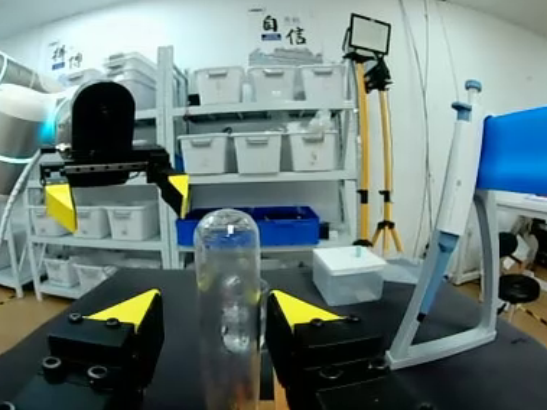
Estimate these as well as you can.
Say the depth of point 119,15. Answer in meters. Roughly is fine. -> Roughly 2.11 meters from the viewpoint.
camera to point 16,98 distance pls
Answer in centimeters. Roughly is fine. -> About 28 centimeters.
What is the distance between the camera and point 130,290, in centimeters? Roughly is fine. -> 53 centimeters from the camera.
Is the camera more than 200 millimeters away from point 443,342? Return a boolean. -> true
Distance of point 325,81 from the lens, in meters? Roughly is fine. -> That's 1.74 meters.
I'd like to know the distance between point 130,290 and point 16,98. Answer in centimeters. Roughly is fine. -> Roughly 41 centimeters in a straight line.
